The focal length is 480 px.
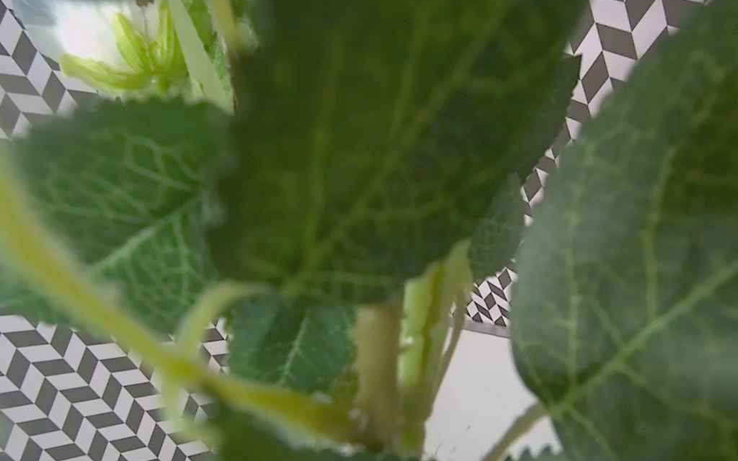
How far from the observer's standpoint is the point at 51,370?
52.0cm

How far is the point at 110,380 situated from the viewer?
1.826ft

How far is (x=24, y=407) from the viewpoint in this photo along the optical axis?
50.6cm

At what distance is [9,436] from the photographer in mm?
498
